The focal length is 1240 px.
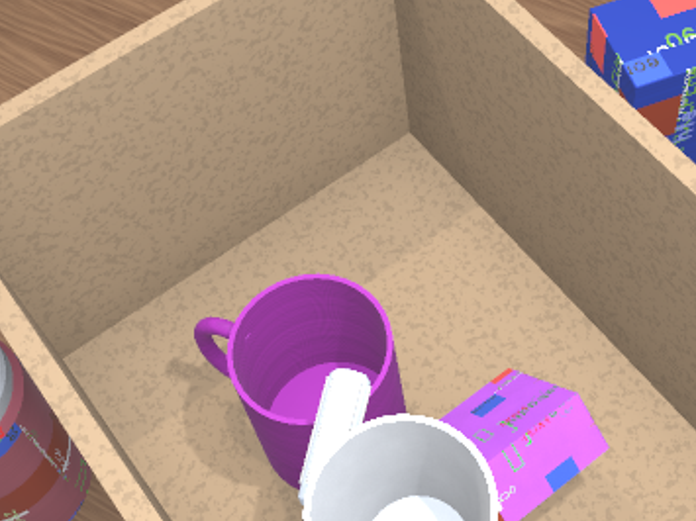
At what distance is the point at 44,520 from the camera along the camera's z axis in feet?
2.393

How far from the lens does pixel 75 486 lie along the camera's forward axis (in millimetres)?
740

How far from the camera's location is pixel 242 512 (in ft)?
2.443

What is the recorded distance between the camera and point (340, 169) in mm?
847

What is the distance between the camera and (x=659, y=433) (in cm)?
73.7

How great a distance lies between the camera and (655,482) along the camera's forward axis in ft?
2.371

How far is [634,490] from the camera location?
2.369 ft
